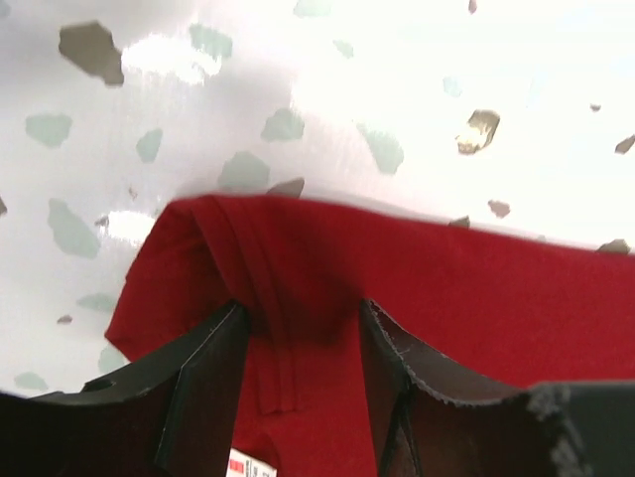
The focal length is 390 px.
[request] For the next grasp on the red cloth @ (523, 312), shift left or shift right? Reply in plain English.
[reply] Easy: right.
[request] Is the fingertip distance to the white label shorter than 130 millimeters? True or false?
[reply] true
[request] Along the tool's pointing axis, how far past the tip is the red cloth? Reply in plain English.
[reply] Around 8 millimeters forward.
